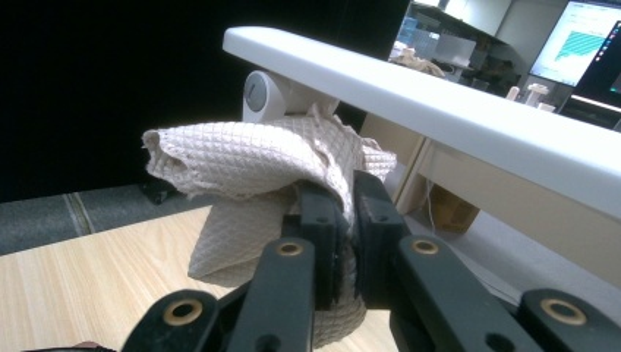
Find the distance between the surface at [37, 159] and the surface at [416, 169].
5.3 feet
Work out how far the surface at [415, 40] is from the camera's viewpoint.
12.9 feet
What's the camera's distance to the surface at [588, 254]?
4.2 feet
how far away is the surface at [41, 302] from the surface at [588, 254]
5.6 feet
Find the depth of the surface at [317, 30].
4.1 feet
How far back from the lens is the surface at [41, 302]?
1.0 feet
